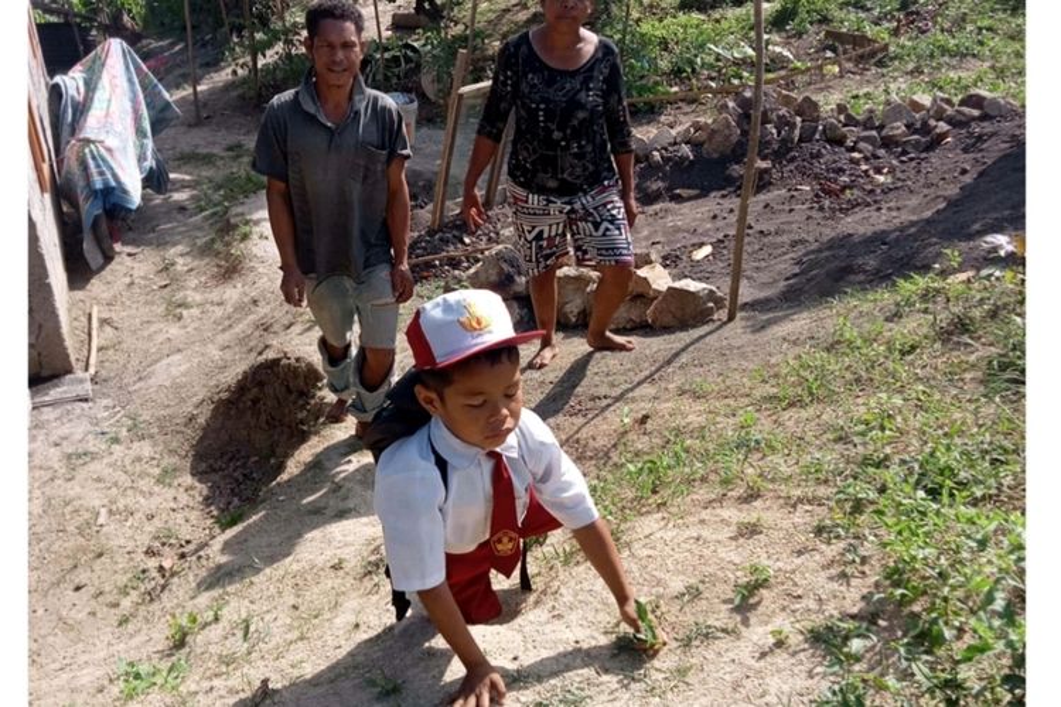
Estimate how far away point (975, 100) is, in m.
8.109
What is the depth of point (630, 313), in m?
5.984
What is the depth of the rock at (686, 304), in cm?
575.8
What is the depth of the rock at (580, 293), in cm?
607.4
